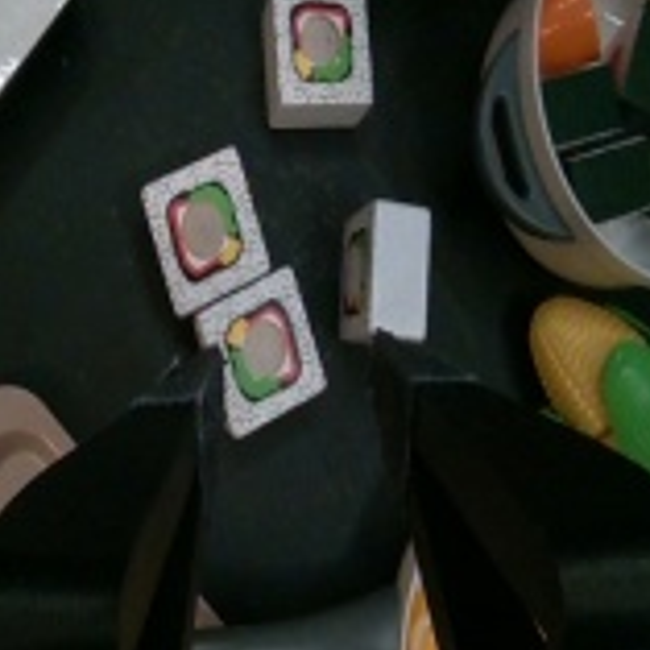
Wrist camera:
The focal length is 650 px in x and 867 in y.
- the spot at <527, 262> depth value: 11.6 inches.
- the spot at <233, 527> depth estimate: 9.9 inches.
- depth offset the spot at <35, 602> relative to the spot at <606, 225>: -8.1 inches.
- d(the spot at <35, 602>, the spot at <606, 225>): 10.2 inches.
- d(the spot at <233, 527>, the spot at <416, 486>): 5.6 inches.
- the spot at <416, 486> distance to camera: 5.0 inches.
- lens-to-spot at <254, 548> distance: 10.0 inches.
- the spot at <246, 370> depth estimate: 9.2 inches.
